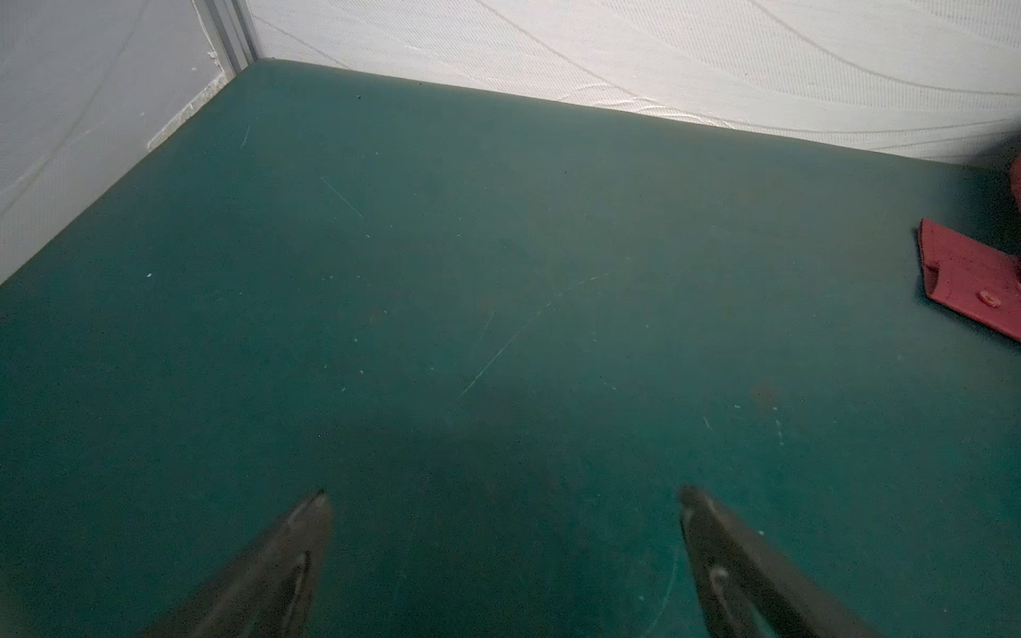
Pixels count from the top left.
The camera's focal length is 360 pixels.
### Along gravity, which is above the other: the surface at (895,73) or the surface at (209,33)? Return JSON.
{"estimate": "surface at (895,73)"}

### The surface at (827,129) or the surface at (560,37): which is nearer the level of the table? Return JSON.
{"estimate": "surface at (827,129)"}

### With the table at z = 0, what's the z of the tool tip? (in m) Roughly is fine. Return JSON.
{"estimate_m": 0.06}

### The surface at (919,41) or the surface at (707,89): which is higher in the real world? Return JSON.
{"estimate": "surface at (919,41)"}

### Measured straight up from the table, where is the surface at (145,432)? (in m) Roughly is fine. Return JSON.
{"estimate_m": 0.00}

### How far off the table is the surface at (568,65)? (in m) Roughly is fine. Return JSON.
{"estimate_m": 0.03}

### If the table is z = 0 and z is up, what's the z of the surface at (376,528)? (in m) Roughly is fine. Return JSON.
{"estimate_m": 0.00}

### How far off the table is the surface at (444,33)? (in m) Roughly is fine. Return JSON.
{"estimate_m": 0.04}

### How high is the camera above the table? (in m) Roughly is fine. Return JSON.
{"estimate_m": 0.17}

